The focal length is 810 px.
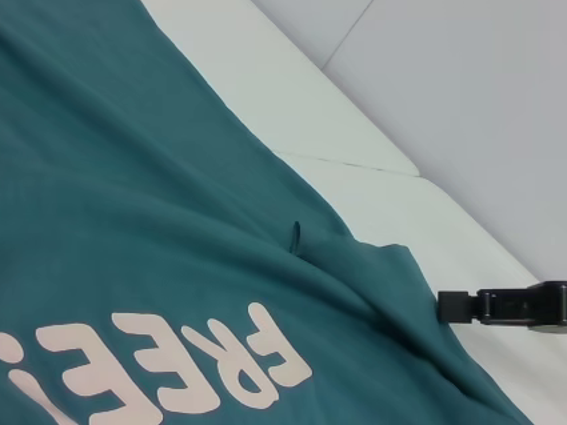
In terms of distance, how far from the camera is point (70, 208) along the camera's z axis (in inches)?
14.48

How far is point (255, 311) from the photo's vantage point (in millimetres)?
411

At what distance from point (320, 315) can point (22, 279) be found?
0.188 meters

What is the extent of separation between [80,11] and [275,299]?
283mm

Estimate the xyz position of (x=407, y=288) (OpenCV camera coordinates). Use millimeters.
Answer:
(74, 46, 496)

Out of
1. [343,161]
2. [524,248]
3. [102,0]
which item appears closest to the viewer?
[102,0]

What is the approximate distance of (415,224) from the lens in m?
0.716

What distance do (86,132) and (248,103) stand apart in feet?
0.853

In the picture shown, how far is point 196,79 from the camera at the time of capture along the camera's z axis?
0.628m

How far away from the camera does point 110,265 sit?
359mm

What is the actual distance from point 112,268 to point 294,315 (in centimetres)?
11.5

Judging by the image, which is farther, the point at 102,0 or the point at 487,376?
the point at 102,0

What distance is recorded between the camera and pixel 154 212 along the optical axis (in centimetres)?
40.5

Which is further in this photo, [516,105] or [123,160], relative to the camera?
[516,105]

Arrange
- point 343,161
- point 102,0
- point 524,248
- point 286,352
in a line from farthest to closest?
point 524,248 > point 343,161 > point 102,0 > point 286,352

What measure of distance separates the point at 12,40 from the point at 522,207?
555 mm

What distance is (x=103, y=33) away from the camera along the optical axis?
58.2cm

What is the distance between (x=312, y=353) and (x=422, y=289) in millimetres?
119

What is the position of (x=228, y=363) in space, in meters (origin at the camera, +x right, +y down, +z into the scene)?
(-0.024, 0.067, 0.359)

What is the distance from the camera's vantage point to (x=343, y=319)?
46.0 cm

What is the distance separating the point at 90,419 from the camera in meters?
0.275

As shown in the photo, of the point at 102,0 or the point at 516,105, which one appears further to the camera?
the point at 516,105

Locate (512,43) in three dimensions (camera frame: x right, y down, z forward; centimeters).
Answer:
(22.8, -17.0, 84.2)
